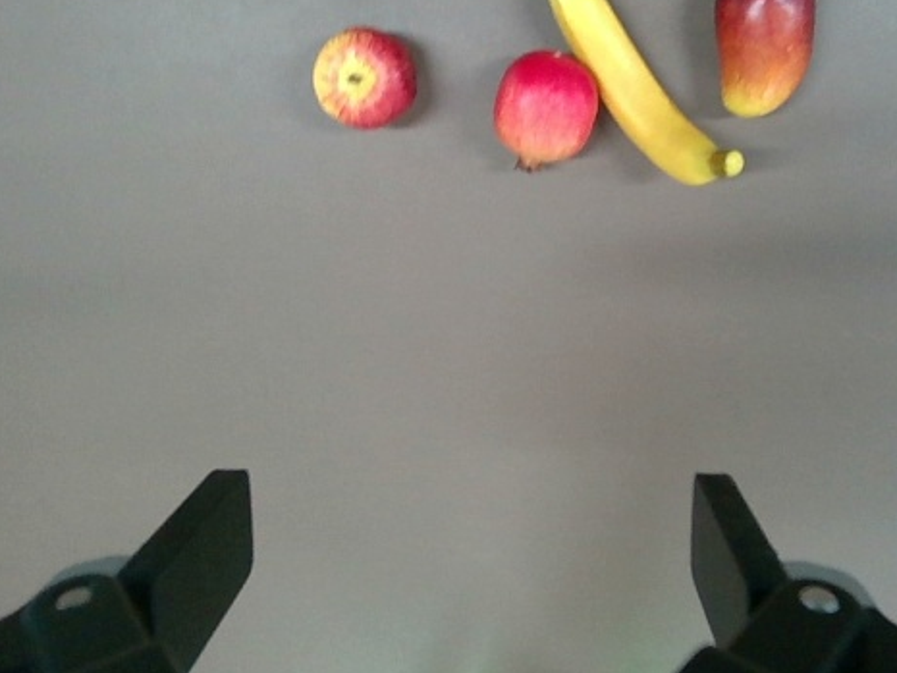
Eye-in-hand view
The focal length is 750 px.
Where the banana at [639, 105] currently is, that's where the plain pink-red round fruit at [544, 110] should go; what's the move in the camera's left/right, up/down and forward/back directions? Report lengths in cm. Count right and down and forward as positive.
[6.8, -0.8, 2.6]
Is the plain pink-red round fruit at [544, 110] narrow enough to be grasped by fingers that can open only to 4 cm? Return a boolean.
False
